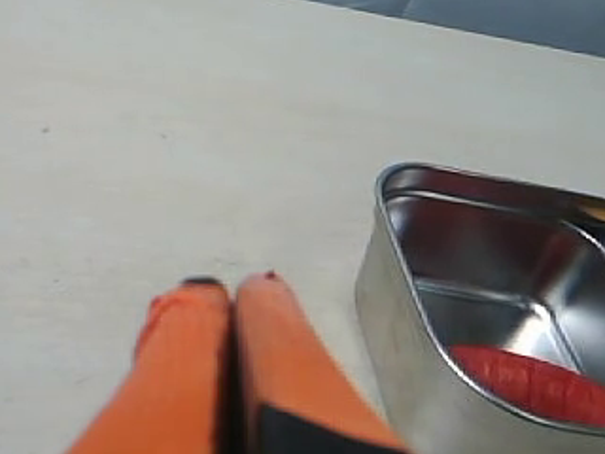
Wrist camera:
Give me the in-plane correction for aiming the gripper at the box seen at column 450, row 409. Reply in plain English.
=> 80 millimeters to the right and 145 millimeters down in the tool frame.
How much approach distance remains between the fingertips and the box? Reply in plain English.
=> It's 171 millimeters.
